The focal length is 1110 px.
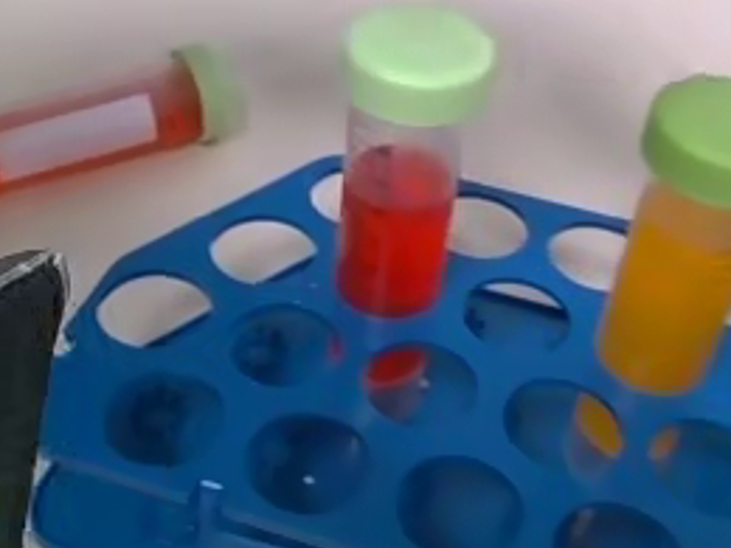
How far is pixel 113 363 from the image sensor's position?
0.262m

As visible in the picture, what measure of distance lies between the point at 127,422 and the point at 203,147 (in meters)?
0.158

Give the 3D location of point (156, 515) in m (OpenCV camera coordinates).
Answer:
(-0.052, 0.059, 0.275)

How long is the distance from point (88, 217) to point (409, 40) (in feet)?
0.519

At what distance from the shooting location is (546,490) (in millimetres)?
246

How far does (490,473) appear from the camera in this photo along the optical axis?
25.1cm

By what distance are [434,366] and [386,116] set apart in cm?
7.0

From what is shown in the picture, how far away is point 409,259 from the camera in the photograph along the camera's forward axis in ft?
0.887

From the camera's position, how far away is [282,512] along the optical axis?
0.235 metres

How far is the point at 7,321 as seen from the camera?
0.279ft

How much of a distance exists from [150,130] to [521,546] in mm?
204

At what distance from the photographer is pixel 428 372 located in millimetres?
278

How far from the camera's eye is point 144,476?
0.239 m

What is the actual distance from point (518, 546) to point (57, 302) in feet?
0.520

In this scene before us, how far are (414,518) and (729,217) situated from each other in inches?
3.62

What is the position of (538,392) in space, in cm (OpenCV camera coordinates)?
(4.2, 2.9, 27.6)

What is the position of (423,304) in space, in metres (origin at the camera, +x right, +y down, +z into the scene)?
(0.014, 0.008, 0.282)

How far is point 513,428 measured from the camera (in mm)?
265
